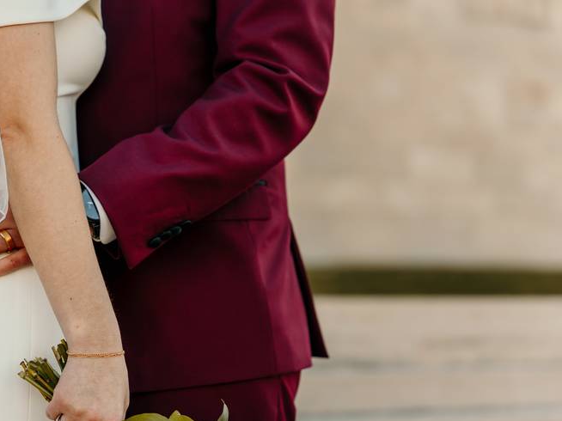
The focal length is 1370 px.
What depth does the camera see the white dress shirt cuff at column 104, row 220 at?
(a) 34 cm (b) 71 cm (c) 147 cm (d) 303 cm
c
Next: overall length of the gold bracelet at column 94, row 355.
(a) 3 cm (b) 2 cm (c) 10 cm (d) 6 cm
d
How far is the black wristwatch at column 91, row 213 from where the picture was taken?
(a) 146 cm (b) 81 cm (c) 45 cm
a
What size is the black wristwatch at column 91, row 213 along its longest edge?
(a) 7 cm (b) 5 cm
a
